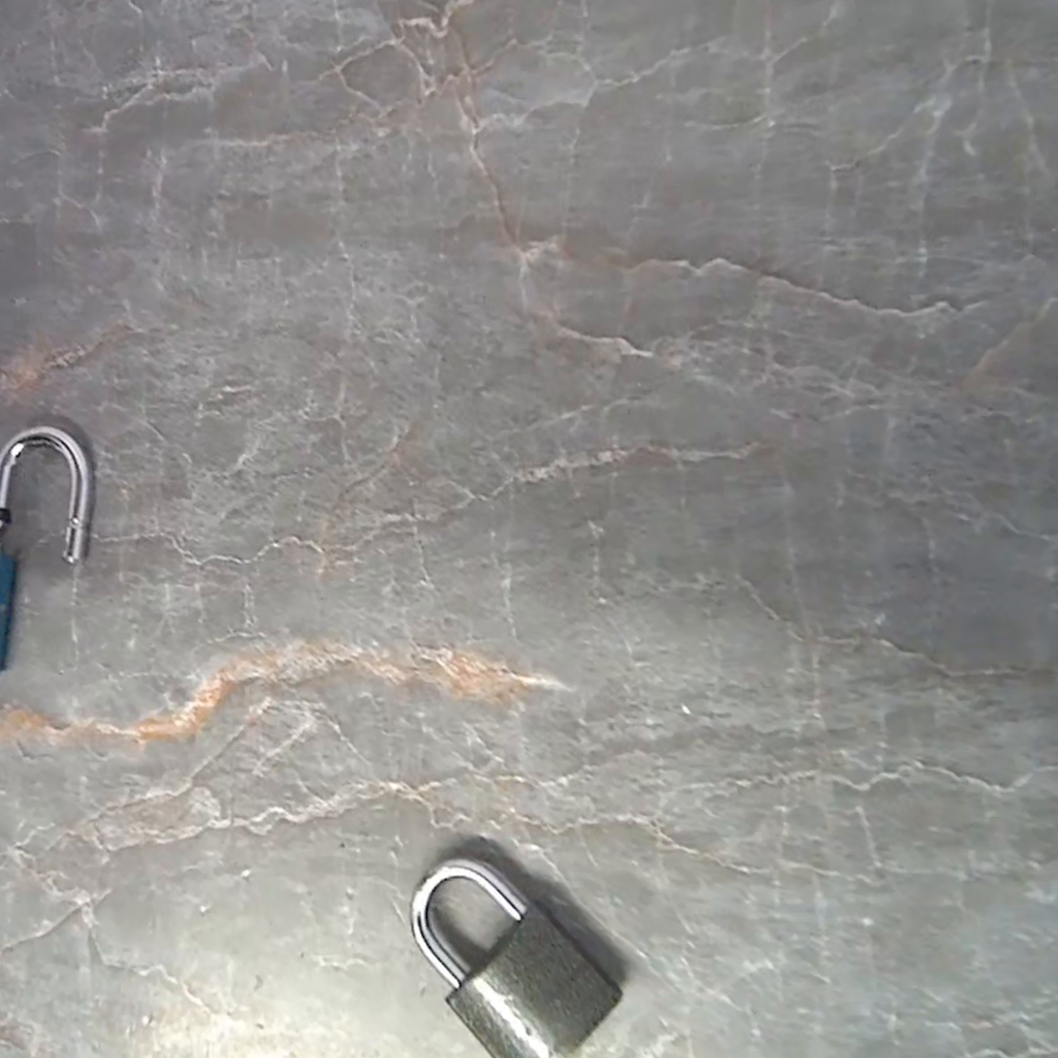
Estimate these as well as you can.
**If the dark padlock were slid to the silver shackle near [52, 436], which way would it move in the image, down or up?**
up

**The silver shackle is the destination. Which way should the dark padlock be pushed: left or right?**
left

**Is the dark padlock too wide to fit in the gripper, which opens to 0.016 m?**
yes

